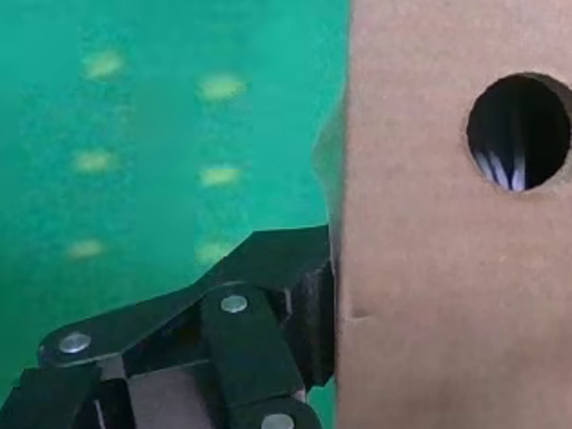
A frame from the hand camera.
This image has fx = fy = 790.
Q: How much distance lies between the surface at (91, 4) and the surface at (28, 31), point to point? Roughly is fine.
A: 41 millimetres
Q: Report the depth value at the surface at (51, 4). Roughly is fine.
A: 520 millimetres
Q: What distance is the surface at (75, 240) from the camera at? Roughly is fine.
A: 510 millimetres
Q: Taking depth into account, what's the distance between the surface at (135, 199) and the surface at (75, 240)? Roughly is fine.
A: 42 millimetres
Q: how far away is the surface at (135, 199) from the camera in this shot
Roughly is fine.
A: 515 millimetres
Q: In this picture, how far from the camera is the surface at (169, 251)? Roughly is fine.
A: 514 millimetres
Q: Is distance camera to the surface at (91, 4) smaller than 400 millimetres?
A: no
